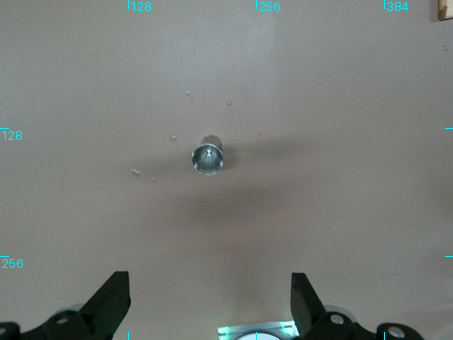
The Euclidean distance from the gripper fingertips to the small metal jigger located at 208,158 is 0.291m.
